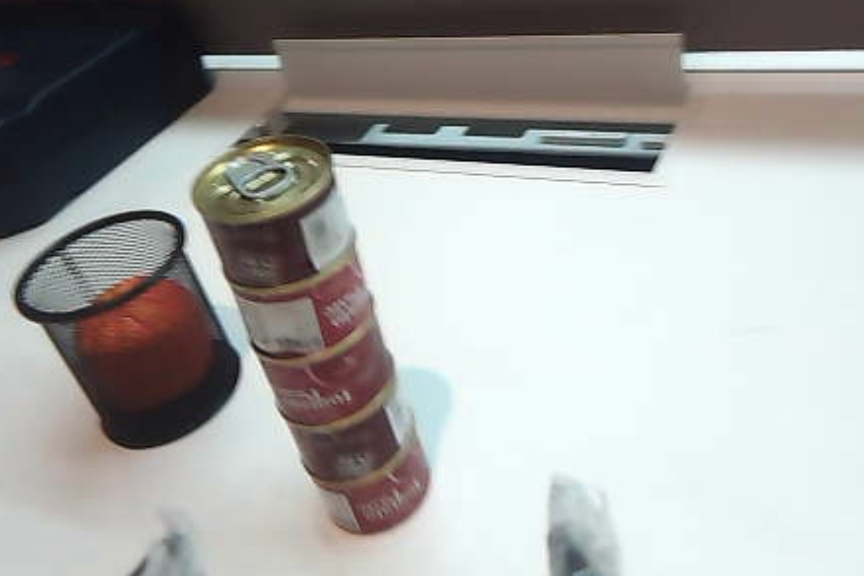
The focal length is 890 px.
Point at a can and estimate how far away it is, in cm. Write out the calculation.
Location: (269, 200)
Endpoints: (209, 232), (337, 189)
Size in pixels = sqrt((337 - 209)^2 + (232 - 189)^2) = 135 px
True size: about 4.8 cm
Depth = focal length * true size / size in pixels = 890 * 4.8 / 135 = 31.6 cm
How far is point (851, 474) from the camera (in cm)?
38.2
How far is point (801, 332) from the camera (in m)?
0.454
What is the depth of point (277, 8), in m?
0.825
